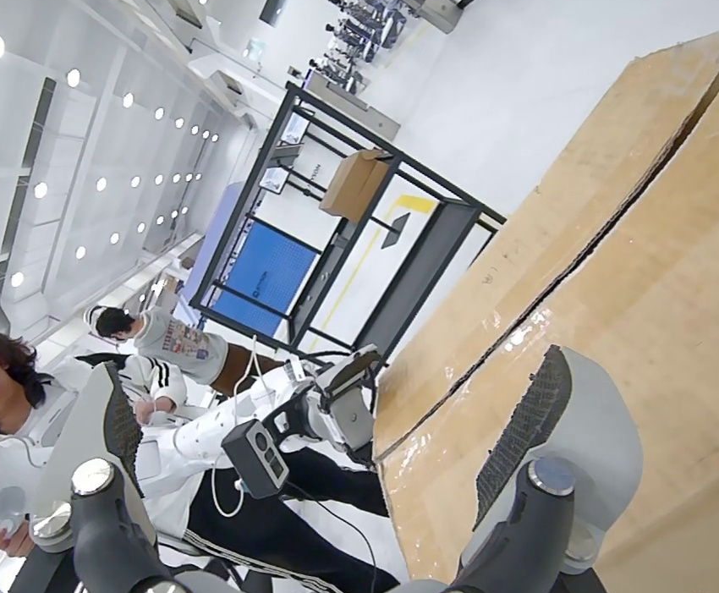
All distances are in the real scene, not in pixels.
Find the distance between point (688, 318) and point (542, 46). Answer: Approximately 258.7 cm.
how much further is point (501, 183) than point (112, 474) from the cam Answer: Approximately 190.8 cm.
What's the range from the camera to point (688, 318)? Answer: Approximately 17.0 cm.
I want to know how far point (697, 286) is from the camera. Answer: Approximately 17.3 cm.
